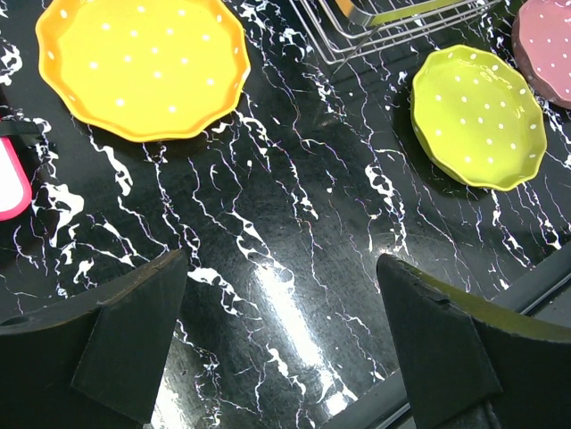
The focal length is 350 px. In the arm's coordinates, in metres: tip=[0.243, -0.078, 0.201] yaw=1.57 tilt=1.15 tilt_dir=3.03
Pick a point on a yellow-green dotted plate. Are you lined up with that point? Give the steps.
Yellow-green dotted plate: at (476, 112)
Spot straight below the gripper: (235, 289)
Gap right in the image ≈ 0.297 m
Gap up in the image ≈ 0.230 m
Image right, in the arm's axes = (cos(yaw), sin(yaw)) = (cos(1.57), sin(1.57)) = (0.001, 1.000)
Image up, in the arm's axes = (-sin(yaw), cos(yaw)) = (-1.000, 0.001)
Move = gap right × image right + gap up × image up = 0.297 × (0.001, 1.000) + 0.230 × (-1.000, 0.001) = (-0.230, 0.297) m
New position = tip + move = (0.243, -0.078) + (-0.230, 0.297) = (0.013, 0.219) m
Distance to move = √((-0.230)² + 0.297²) = 0.376 m
Lined up (within 0.02 m)? 0.376 ≥ 0.02, so no
